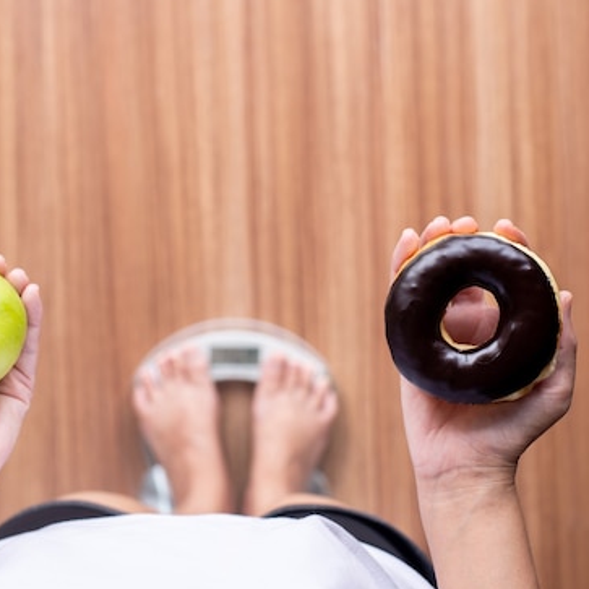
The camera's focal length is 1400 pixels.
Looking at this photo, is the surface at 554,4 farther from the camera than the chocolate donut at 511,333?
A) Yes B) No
A) Yes
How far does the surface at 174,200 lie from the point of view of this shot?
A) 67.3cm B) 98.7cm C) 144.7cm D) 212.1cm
B) 98.7cm
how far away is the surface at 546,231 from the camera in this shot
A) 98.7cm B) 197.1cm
A) 98.7cm
